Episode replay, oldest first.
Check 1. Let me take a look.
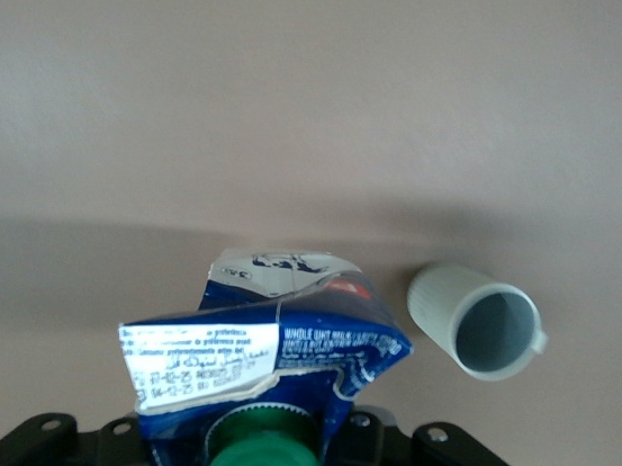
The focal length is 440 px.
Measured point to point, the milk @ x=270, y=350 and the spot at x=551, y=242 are 44.8 centimeters apart.
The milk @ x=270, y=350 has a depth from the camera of 10.4 centimeters.
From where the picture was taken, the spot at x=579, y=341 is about 49.5 centimeters away.
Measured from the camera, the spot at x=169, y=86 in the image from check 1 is 37.0 centimeters away.
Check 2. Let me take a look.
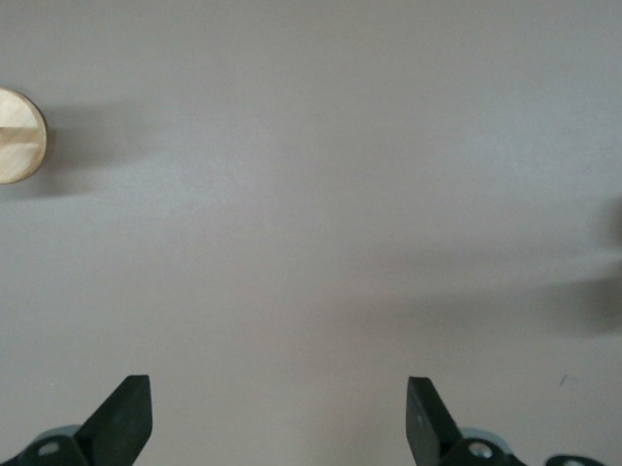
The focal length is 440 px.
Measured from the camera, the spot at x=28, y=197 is 61.9 centimeters away.
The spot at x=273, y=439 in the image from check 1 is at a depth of 10.7 centimeters.
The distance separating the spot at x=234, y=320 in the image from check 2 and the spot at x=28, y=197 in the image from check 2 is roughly 34.5 centimeters.
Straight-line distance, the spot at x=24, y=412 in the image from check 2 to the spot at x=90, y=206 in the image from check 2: 32.8 centimeters.
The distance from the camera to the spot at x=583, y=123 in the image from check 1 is 44.5 centimeters.
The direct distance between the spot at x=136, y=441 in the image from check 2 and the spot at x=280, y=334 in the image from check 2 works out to 50.6 centimeters.
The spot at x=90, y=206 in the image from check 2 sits 62.1 centimeters from the camera.
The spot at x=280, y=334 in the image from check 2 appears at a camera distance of 63.7 centimeters.
